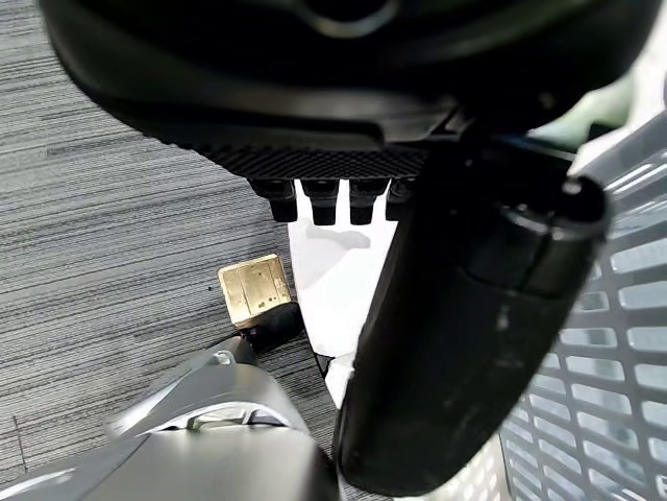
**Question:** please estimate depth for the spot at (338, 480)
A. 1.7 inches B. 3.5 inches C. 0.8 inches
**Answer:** B. 3.5 inches

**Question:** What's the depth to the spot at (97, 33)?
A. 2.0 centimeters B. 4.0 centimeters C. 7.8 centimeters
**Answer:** B. 4.0 centimeters

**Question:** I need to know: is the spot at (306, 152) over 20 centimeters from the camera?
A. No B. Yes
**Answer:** A. No

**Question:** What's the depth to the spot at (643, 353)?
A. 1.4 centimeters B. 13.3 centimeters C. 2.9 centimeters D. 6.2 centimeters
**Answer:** B. 13.3 centimeters

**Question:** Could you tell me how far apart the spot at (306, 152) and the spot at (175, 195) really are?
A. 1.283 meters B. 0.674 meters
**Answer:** B. 0.674 meters

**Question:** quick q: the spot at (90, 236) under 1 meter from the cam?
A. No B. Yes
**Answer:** B. Yes

